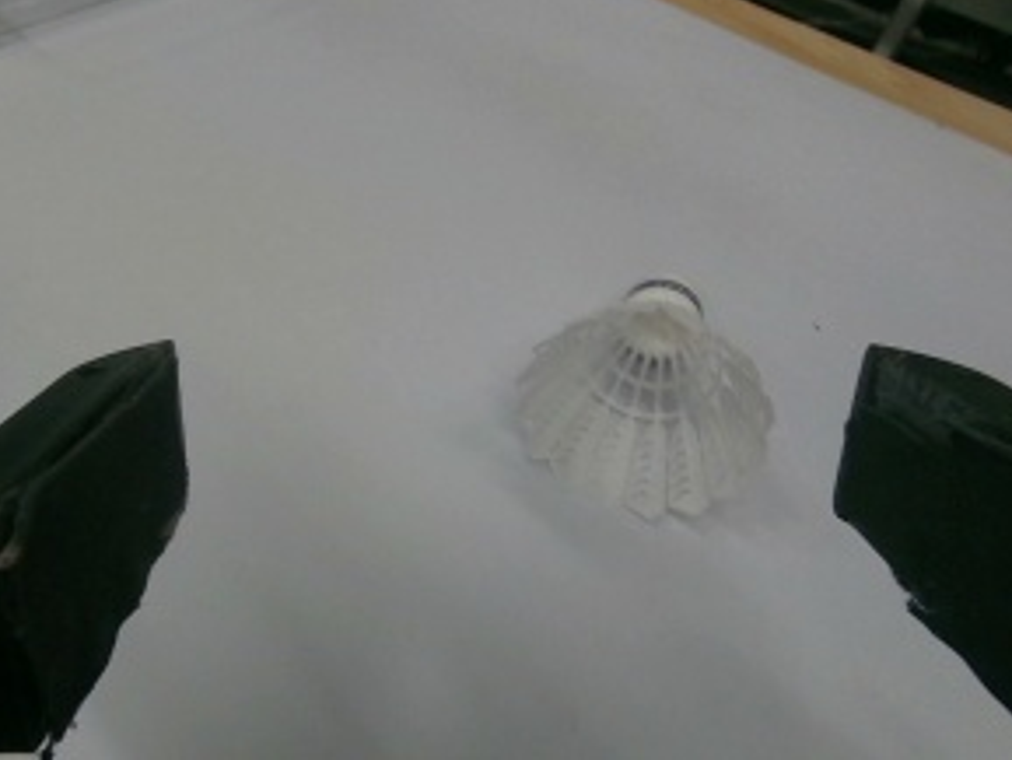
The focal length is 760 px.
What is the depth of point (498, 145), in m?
0.325
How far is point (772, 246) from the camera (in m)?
0.298
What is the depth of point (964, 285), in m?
0.295
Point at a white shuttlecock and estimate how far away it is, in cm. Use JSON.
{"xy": [649, 415], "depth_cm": 23.4}
